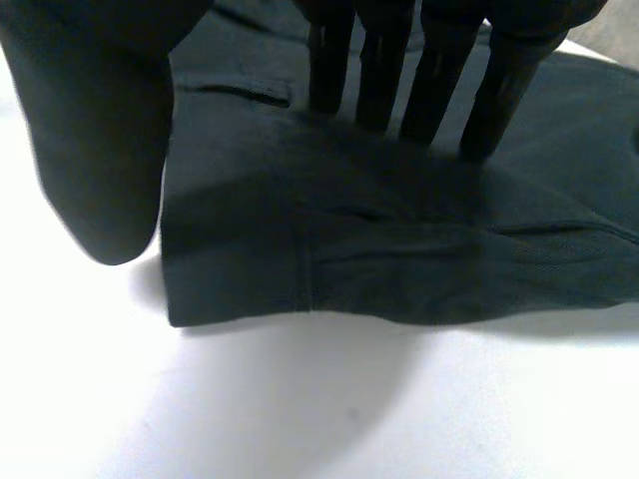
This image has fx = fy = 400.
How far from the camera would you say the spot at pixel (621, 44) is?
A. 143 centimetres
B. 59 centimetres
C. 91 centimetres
B.
